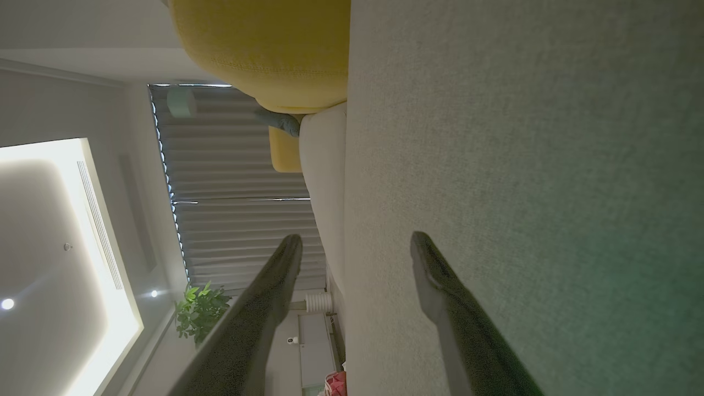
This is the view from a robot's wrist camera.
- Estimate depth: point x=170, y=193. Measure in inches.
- 141.0 in
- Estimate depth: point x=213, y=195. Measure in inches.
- 146.2 in
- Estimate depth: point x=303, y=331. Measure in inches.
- 122.5 in
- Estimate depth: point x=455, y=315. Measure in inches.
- 2.8 in
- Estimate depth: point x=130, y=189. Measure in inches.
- 126.6 in
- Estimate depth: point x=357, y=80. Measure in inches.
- 12.0 in
